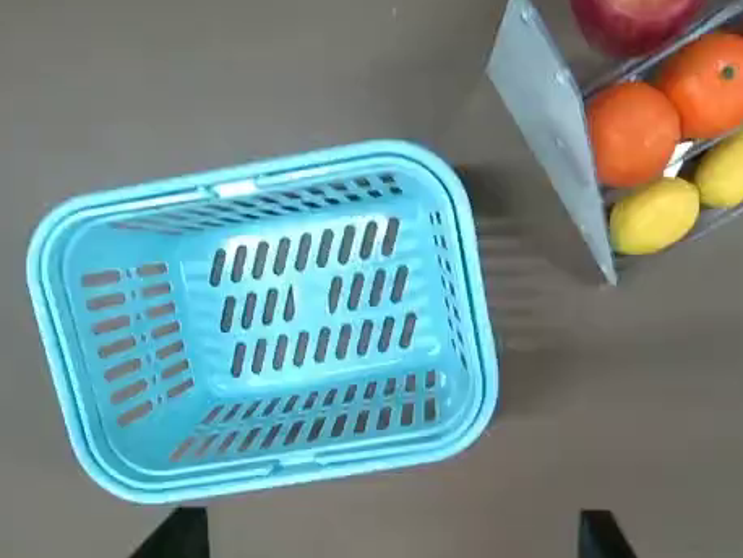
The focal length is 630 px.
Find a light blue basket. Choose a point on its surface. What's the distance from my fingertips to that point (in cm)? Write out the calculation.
Where the fingertips would meet: pixel (397, 519), depth ≈ 15.6 cm
Light blue basket: pixel (271, 323), depth ≈ 63.1 cm
Ahead = object depth − fingertip depth = 63.1 − 15.6 = 47.5 cm
Right of the fingertips ≈ -15.1 cm
Down from the fingertips ≈ -4.3 cm
Total distance = √(ahead² + right² + down²) = √(47.5² + (-15.1)² + (-4.3)²) = 50.0 cm
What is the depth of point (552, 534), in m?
0.66
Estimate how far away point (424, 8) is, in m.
0.59
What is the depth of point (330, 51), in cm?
59.3
